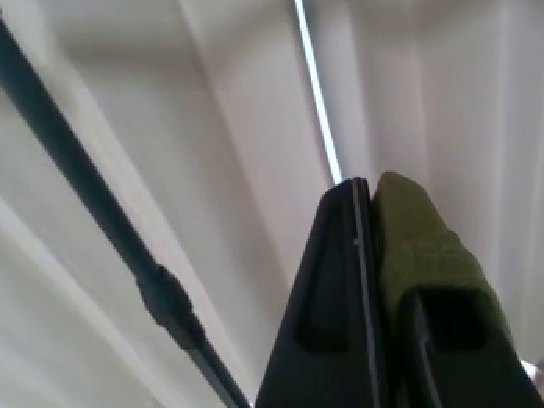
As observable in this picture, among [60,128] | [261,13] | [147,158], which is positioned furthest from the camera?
[147,158]

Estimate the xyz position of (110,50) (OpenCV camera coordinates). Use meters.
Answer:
(-0.154, -0.148, 0.519)

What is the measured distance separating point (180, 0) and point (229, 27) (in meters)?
0.059

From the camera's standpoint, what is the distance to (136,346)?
1.004m

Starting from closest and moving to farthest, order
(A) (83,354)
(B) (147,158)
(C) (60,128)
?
(C) (60,128) → (B) (147,158) → (A) (83,354)

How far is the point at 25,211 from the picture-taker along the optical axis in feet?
2.318

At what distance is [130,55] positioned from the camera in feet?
1.749

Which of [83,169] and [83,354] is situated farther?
[83,354]

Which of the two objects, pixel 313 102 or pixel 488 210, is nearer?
pixel 313 102

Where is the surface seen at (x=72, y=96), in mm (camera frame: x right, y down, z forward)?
(-196, -108, 541)

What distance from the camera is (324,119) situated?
55.9 centimetres

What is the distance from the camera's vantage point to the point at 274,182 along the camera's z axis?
0.679 metres

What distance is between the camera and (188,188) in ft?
2.156

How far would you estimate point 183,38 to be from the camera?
557 mm

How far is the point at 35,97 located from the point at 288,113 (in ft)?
0.968

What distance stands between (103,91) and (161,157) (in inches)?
4.07

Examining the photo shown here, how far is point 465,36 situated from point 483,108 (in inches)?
3.42

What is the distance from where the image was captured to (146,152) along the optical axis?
594 mm

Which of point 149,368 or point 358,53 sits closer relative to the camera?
point 358,53

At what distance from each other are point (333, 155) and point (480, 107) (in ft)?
0.573

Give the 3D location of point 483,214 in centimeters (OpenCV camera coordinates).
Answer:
(29.2, 1.4, 67.7)

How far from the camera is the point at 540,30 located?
530 mm

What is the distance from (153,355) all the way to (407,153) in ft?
2.140
